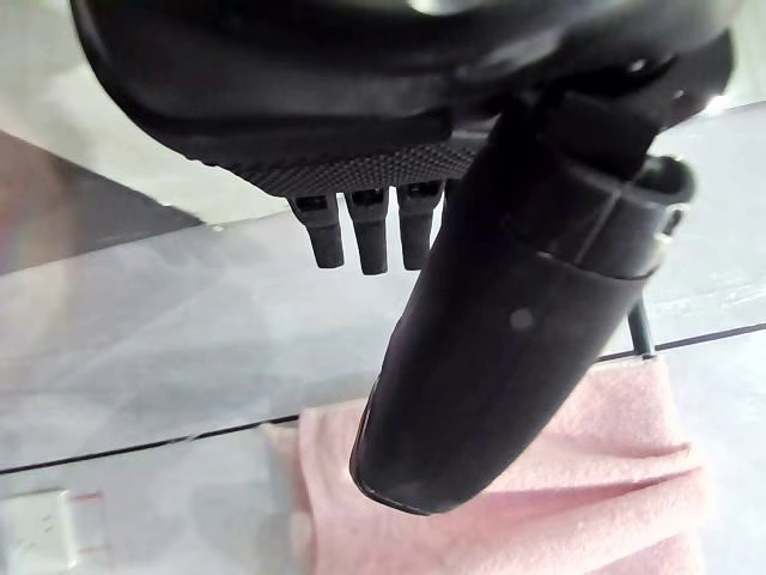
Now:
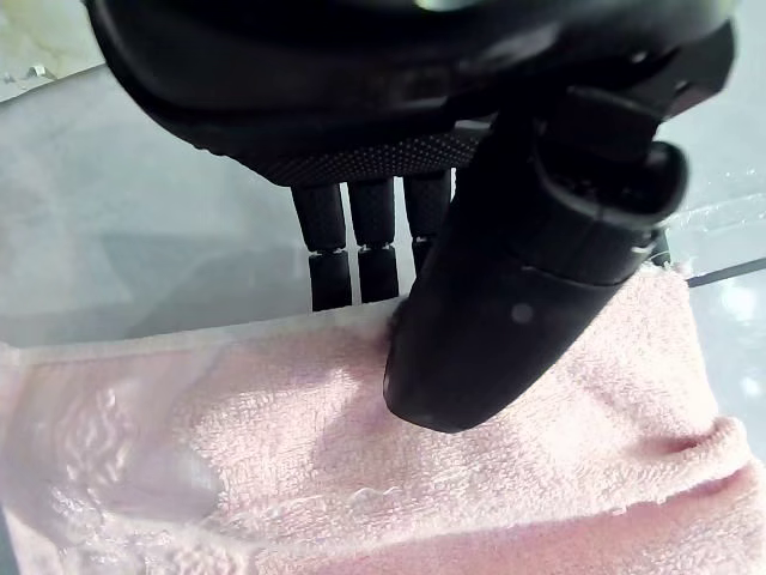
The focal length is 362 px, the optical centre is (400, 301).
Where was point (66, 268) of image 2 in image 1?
[294, 335]
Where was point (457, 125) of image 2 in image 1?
on the gripper
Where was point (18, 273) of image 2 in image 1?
[267, 337]
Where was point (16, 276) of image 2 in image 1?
[266, 338]
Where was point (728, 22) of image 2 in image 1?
on the gripper
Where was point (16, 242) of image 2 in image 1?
[267, 319]
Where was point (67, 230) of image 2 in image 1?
[297, 314]
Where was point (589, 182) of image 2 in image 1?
on the gripper
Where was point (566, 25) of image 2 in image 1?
on the gripper
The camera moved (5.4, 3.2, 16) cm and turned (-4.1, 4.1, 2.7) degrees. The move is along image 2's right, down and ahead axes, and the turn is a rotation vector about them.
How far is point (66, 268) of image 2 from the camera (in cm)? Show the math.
In image 1: (294, 335)
Lens distortion: small
Without the rotation = (294, 335) rotated by (4.1, -4.1, -2.7) degrees = (267, 315)
Parallax in x = 267 - 66 = 201 px
Pixels from centre = 267 - 400 = -133 px
Depth = (focal length × move right - pixels from centre × move ahead) / parallax = (362 × 5.4 - (-133) × 16) / 201 = (1954.8 - (-2128)) / 201 = 4082.8 / 201 = 20.3 cm
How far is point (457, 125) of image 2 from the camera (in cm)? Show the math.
In image 1: it moves with the camera, so can't triangulate
Depth by eye ≈ 5.8 cm
